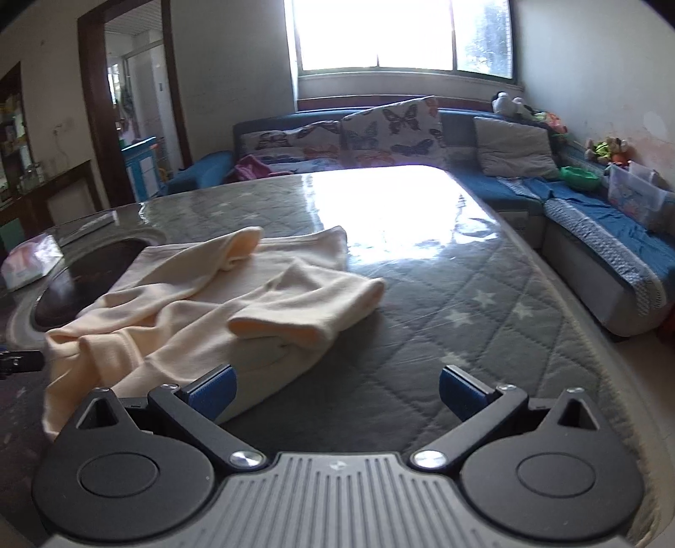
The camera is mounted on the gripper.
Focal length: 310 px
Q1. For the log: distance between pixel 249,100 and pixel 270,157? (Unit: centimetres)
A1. The distance of pixel 249,100 from pixel 270,157 is about 50.1 cm.

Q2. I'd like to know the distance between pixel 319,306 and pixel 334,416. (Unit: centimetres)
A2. A string stretched from pixel 319,306 to pixel 334,416 would measure 7.6 cm.

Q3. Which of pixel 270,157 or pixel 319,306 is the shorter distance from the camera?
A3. Checking pixel 270,157 against pixel 319,306, the one with less depth is pixel 319,306.

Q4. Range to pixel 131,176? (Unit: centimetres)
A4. Measured from the camera, pixel 131,176 is 245.9 cm away.

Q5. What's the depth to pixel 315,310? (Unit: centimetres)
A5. Pixel 315,310 has a depth from the camera of 20.8 cm.

